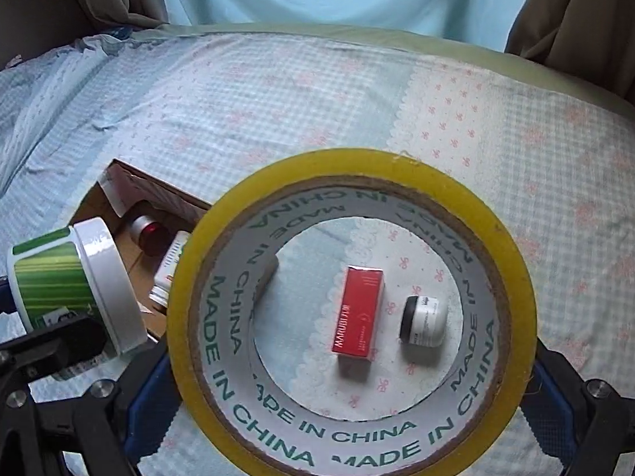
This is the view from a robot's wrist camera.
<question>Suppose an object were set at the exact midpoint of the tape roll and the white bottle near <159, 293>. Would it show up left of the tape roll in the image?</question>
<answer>yes</answer>
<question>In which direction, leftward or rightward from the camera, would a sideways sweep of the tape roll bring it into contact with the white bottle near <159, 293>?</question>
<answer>leftward</answer>
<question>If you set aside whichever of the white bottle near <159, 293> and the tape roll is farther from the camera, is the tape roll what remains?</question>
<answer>yes</answer>
